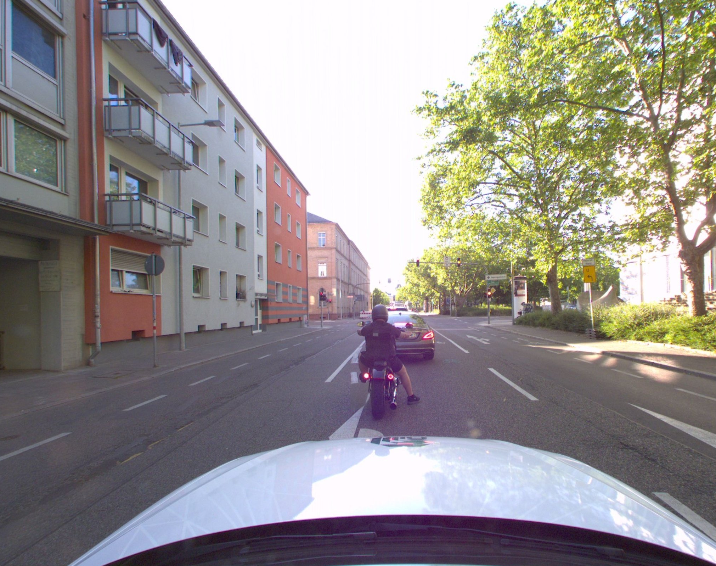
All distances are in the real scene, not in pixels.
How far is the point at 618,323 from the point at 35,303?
1900 centimetres

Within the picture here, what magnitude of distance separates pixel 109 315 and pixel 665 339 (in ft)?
57.5

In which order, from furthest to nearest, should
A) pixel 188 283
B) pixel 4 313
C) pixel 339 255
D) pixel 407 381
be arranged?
pixel 339 255 → pixel 188 283 → pixel 4 313 → pixel 407 381

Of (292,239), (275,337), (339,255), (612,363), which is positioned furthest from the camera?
(339,255)

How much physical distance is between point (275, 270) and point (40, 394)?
17.4 meters

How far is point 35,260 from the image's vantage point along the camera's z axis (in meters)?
9.79

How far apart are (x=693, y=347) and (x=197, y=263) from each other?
18101mm

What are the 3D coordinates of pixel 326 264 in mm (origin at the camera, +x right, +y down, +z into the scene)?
(-4237, -2418, 50020)

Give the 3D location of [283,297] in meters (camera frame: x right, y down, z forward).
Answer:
(-5.29, 1.13, 25.78)

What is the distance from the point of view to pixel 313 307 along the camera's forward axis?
4955 centimetres

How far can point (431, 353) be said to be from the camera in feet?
32.2

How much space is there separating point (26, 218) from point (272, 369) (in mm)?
6124

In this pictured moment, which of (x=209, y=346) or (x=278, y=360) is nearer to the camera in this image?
(x=278, y=360)

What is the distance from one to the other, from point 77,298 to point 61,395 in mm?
3676

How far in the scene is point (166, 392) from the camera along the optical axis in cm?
729

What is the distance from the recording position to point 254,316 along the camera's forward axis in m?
20.8

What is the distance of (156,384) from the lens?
831 cm

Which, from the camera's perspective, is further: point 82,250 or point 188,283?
point 188,283

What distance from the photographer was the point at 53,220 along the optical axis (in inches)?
341

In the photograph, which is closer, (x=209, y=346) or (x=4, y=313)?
(x=4, y=313)

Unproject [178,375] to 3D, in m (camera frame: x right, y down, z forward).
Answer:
(-4.49, 2.35, 9.13)

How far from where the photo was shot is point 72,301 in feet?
32.9

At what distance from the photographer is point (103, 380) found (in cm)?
859
